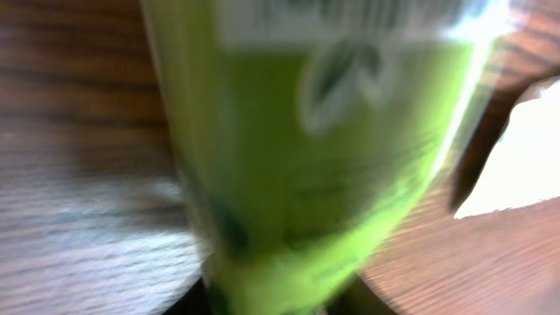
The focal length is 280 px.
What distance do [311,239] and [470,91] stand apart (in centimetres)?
9.8

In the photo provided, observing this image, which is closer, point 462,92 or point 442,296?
point 462,92

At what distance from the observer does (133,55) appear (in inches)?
2.82

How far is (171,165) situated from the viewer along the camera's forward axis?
0.088 metres

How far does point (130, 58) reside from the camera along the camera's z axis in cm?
7.2

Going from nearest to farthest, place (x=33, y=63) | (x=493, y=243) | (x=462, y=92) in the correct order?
(x=33, y=63), (x=462, y=92), (x=493, y=243)

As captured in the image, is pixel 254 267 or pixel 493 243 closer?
pixel 254 267

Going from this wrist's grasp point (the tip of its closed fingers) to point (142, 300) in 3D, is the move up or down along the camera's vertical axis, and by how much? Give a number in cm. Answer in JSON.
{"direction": "down", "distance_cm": 1.9}

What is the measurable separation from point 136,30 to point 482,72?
0.452ft

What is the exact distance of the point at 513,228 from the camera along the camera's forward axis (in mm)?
219

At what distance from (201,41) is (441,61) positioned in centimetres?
9.2

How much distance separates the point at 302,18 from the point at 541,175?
0.199 m

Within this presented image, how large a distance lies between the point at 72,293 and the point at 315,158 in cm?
9.2

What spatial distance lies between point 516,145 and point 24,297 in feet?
0.744

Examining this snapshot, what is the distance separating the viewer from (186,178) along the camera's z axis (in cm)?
9.0

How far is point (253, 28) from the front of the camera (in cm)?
7.3

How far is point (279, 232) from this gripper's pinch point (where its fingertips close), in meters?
0.009

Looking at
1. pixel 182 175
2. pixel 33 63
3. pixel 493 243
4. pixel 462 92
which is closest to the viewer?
pixel 33 63

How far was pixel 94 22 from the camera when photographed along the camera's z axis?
66mm

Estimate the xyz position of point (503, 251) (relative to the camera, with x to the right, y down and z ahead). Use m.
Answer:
(0.186, 0.078, 0.232)

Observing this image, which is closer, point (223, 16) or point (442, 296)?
point (223, 16)

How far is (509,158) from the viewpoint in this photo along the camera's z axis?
15.9 centimetres

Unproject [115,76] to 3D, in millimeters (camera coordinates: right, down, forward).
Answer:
(-41, -20, 72)

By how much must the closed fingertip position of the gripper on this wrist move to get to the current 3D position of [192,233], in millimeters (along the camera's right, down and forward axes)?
(-30, -7, 6)

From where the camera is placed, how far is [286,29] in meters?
0.076

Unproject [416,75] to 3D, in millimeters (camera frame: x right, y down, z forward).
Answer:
(52, -30, 106)

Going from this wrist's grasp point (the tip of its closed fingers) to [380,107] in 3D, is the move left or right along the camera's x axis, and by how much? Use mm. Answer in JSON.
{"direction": "right", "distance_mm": 37}
